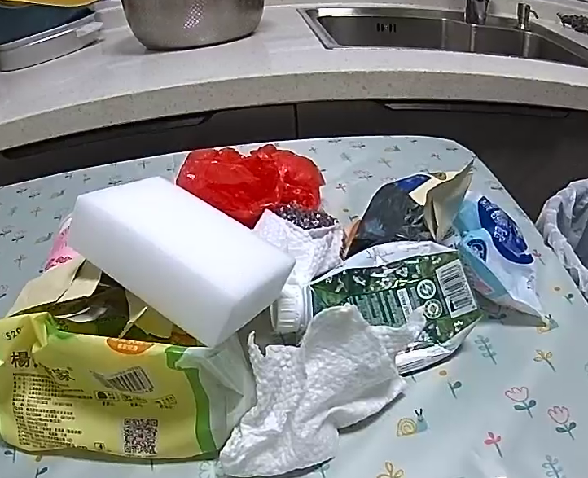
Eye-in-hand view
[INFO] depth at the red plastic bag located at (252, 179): 0.36 m
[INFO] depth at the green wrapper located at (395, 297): 0.31 m
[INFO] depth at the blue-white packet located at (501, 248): 0.34 m
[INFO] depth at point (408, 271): 0.32 m
